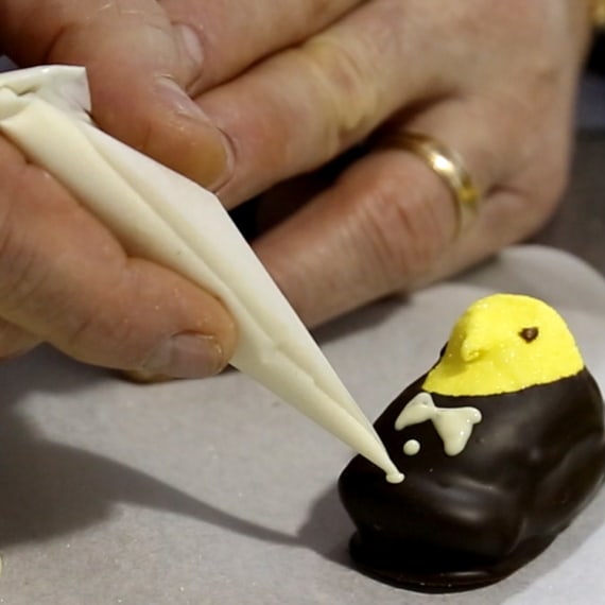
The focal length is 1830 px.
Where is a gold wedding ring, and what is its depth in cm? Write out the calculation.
Position in the image: (444, 171)
Endpoints: (408, 133), (478, 213)
Size in the image = √((478 − 408)² + (213 − 133)²) = 106 px
Real size ≈ 2.0 cm
Depth = focal length × real size ÷ size in the image = 1830 × 2.0 ÷ 106 = 34.5 cm
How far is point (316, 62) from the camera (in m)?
0.32
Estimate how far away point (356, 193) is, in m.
0.34
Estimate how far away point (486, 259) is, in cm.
36.5
